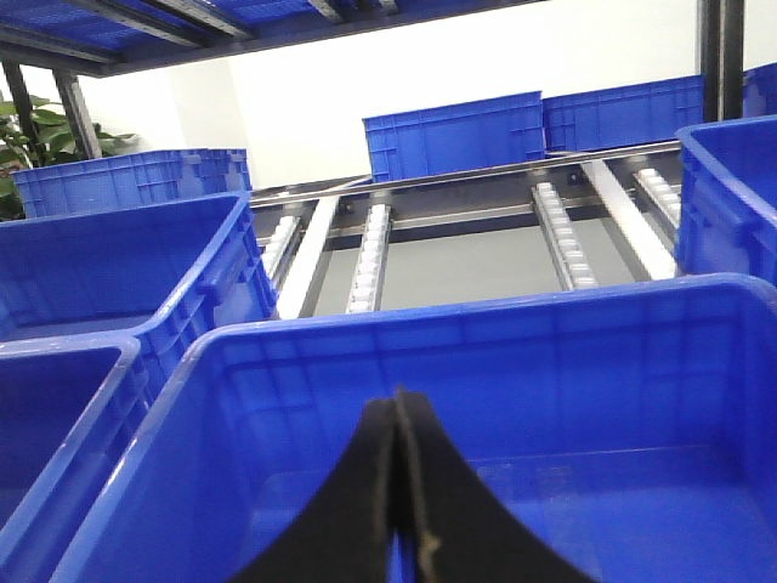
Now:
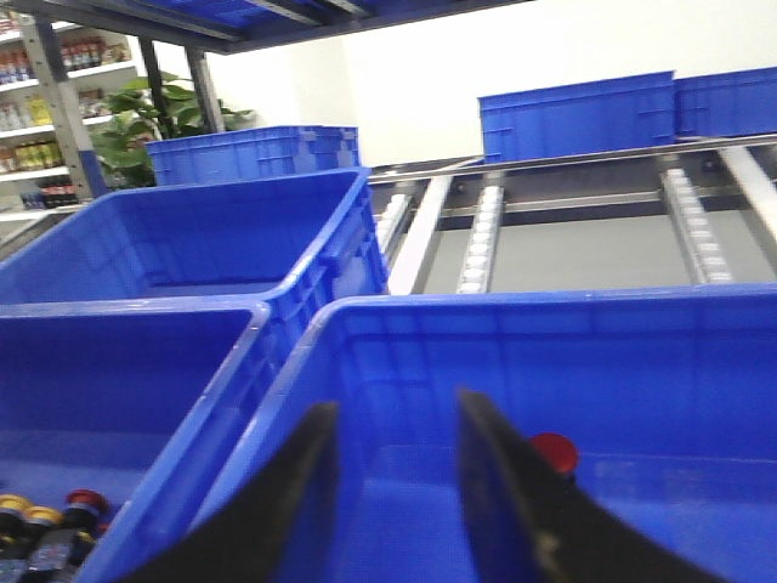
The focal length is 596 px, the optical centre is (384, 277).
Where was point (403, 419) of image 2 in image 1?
[290, 445]
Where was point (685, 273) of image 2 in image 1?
[556, 279]
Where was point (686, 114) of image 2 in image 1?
[555, 131]
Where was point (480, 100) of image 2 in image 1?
[365, 121]
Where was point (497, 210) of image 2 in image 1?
[384, 228]
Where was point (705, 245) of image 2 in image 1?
[572, 253]
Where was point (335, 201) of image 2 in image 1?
[215, 226]
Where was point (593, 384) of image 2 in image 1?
[468, 392]
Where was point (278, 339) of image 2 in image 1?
[152, 375]
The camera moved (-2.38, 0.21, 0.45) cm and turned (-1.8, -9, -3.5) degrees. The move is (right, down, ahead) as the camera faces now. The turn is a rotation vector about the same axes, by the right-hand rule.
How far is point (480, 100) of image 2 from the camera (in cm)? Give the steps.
In image 1: (365, 121)
Lens distortion: small
Without the rotation = (365, 121) rotated by (1.8, 9, 3.5) degrees = (470, 101)
Parallax in x = 470 - 480 = -10 px
Pixels from centre = 470 - 384 = 86 px
Depth = (focal length × move right - pixels from centre × move ahead) / parallax = (596 × (-2.38) - 86 × 0.45) / (-10) = (-1418.48 - 38.7) / (-10) = -1457.18 / (-10) = 145.7 cm
